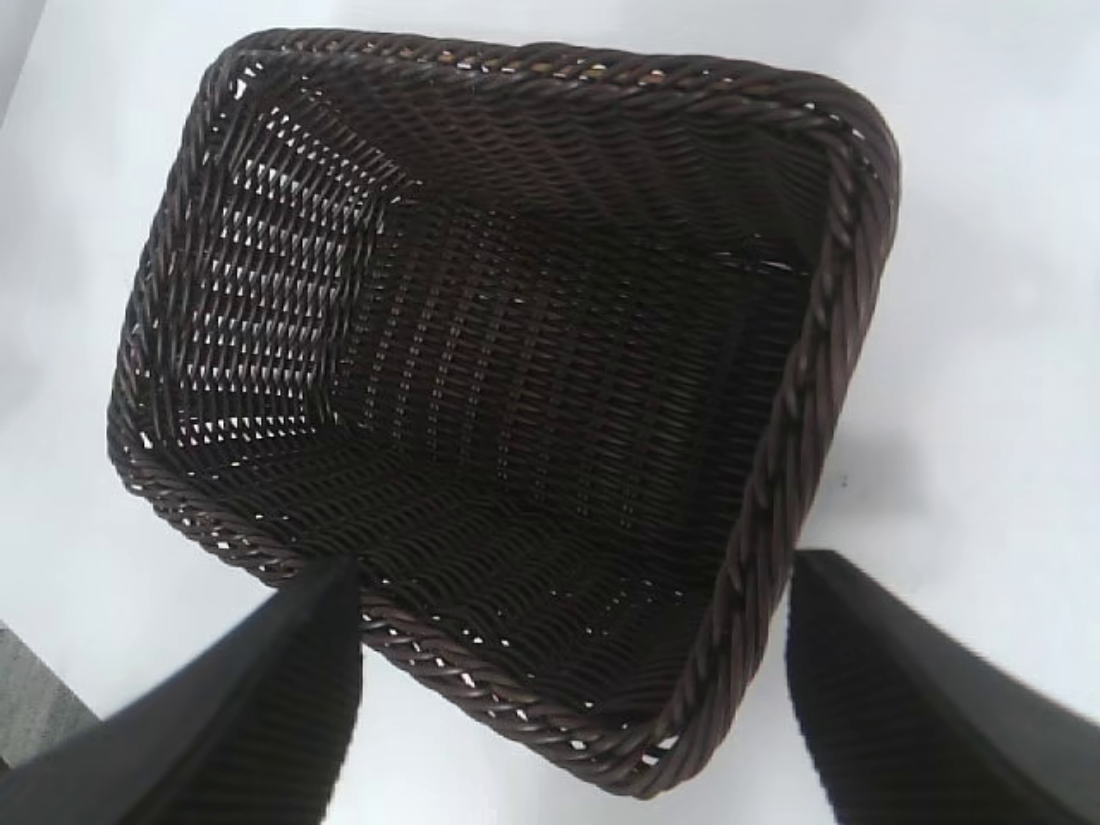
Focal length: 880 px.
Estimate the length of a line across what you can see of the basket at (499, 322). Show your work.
Physical size ≈ 18.8 cm
Edge pixels: (388, 658), (581, 48)
Apparent size = sqrt((581 - 388)^2 + (658 - 48)^2) = 640 px
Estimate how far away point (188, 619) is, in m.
0.475
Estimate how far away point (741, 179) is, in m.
0.261
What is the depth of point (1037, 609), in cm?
25.8
